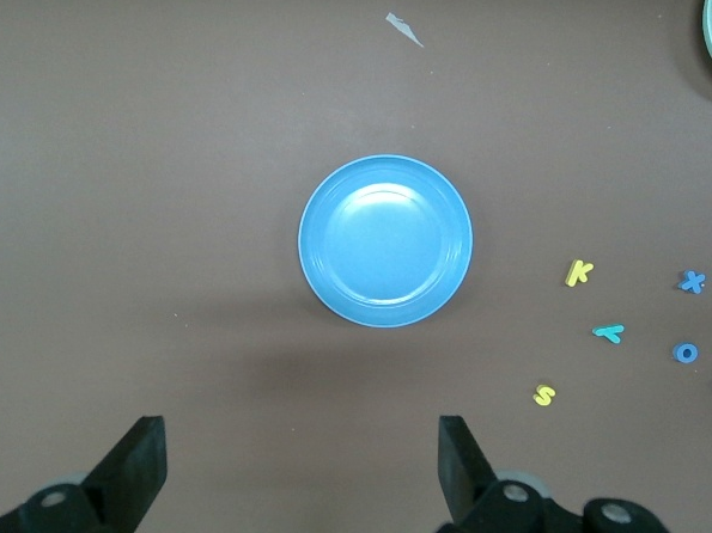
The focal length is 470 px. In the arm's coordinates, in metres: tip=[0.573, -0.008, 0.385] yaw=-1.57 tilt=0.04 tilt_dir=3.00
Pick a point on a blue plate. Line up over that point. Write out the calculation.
Blue plate: pixel (385, 231)
Going straight down, the gripper lands at: (326, 263)
Offset right in the image ≈ 0.071 m
Offset up in the image ≈ 0.035 m
Image right, in the arm's axes = (cos(yaw), sin(yaw)) = (cos(-1.57), sin(-1.57)) = (0.001, -1.000)
Image up, in the arm's axes = (-sin(yaw), cos(yaw)) = (1.000, 0.001)
Move = offset right × image right + offset up × image up = 0.071 × (0.001, -1.000) + 0.035 × (1.000, 0.001) = (0.035, -0.071) m
Goal = tip + move = (0.573, -0.008) + (0.035, -0.071) = (0.608, -0.079) m
Length of the move = √(0.035² + (-0.071)²) = 0.079 m
Lined up to begin with (within 0.02 m)? 0.079 ≥ 0.02, so no
